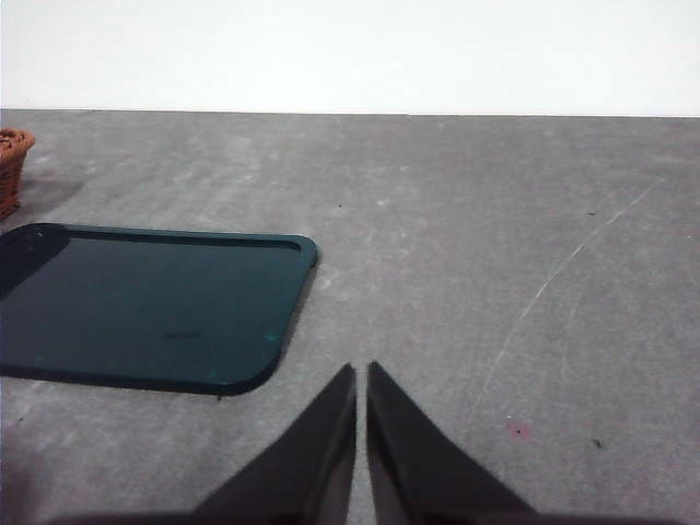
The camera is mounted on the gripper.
### In the actual world, point (211, 237) is how far from point (679, 161), in inches?
About 19 inches

### Quick one: point (459, 146) or point (322, 411), which is farther out from the camera?
Point (459, 146)

### Tell me the distance between point (76, 304) and point (459, 146). (in inches)
About 17 inches

### Would point (91, 473) be farther from the viewpoint than point (211, 237)?
No

### Would you say point (679, 161) is behind point (190, 143), depth-wise, from the camera's view?
No

### How far does the camera sit from point (76, 304), in inches?
About 13 inches

### What is the direct line distance between point (190, 143) and point (91, 473), in inches?
About 18 inches

